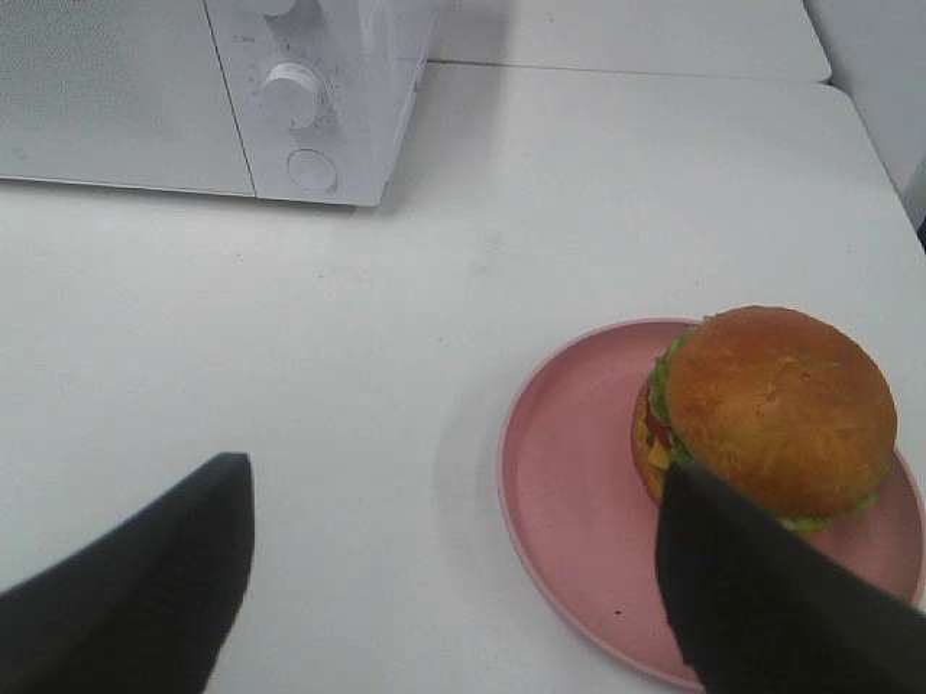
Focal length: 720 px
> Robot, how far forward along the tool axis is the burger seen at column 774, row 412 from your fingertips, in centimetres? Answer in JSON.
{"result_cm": 16}
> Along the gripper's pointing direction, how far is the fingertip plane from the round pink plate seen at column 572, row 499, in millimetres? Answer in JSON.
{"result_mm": 226}
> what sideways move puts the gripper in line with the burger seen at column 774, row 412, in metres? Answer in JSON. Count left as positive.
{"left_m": -0.13}
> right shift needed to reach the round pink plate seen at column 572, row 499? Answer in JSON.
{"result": true}
